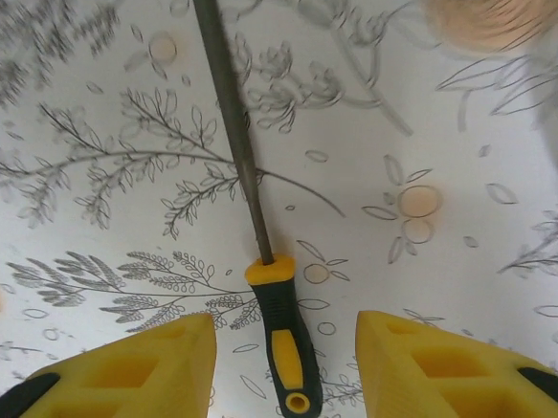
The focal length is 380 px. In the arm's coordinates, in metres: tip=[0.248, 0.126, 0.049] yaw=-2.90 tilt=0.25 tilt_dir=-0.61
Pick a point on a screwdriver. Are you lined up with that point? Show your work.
Screwdriver: at (290, 350)
Where the gripper would land: (299, 273)
Error right in the image ≈ -0.002 m
Error up in the image ≈ -0.026 m
Image right, in the arm's axes = (cos(yaw), sin(yaw)) = (cos(-2.90), sin(-2.90)) = (-0.971, -0.239)
Image up, in the arm's axes = (-sin(yaw), cos(yaw)) = (0.239, -0.971)
Move = error right × image right + error up × image up = -0.002 × (-0.971, -0.239) + (-0.026) × (0.239, -0.971) = (-0.004, 0.026) m
Goal = tip + move = (0.248, 0.126) + (-0.004, 0.026) = (0.244, 0.152) m
Length of the move = √((-0.004)² + 0.026²) = 0.026 m
Lined up (within 0.02 m)? 0.026 ≥ 0.02, so no
